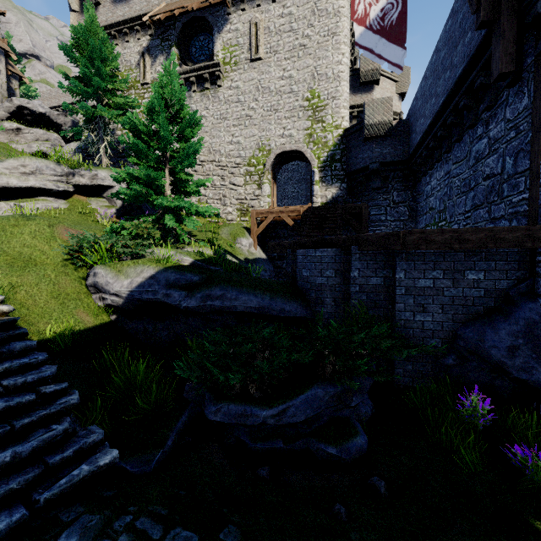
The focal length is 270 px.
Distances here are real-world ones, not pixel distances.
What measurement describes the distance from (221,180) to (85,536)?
17544mm

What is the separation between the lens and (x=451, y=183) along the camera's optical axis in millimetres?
9445

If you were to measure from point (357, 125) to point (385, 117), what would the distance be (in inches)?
74.4

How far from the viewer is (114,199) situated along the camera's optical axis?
13438 mm

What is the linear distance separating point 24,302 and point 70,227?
12.7 ft

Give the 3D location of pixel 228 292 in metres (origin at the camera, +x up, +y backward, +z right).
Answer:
(-0.58, -6.97, -1.08)

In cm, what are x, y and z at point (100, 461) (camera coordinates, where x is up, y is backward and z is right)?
(-248, -352, -222)

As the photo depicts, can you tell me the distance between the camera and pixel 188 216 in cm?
1220

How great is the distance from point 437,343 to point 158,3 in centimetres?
2601

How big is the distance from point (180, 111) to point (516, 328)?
12.4 meters

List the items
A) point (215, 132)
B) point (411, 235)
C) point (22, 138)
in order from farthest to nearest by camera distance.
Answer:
point (22, 138) > point (215, 132) > point (411, 235)

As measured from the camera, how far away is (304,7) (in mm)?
16234

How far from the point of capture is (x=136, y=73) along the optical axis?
775 inches

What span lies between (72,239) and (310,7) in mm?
18826

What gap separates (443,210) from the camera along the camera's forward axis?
33.7ft

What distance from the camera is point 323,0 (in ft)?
52.3

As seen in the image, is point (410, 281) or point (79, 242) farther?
point (79, 242)

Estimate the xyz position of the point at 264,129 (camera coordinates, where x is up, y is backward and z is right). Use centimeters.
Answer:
(902, -1733, -41)

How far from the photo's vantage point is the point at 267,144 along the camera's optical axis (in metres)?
17.3

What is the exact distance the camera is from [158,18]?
1795 cm

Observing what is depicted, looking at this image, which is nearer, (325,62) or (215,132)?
(325,62)

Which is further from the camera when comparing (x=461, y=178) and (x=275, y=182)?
(x=275, y=182)

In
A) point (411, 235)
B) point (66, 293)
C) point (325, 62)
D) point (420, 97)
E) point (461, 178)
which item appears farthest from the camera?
point (325, 62)
